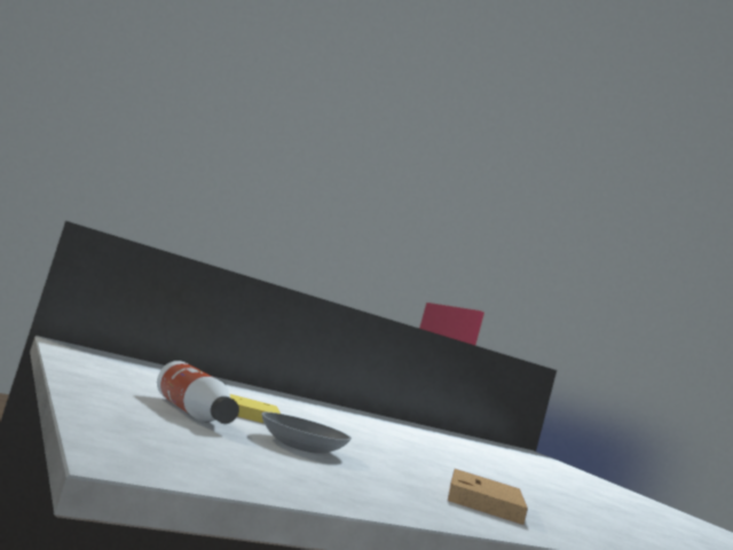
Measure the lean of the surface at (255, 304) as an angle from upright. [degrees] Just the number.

0

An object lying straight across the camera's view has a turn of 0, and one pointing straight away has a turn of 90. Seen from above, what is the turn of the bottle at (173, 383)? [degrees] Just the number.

54

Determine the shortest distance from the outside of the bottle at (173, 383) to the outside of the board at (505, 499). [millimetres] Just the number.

252

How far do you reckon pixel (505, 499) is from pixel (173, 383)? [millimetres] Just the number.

419

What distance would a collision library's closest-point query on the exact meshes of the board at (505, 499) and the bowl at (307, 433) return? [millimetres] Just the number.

128

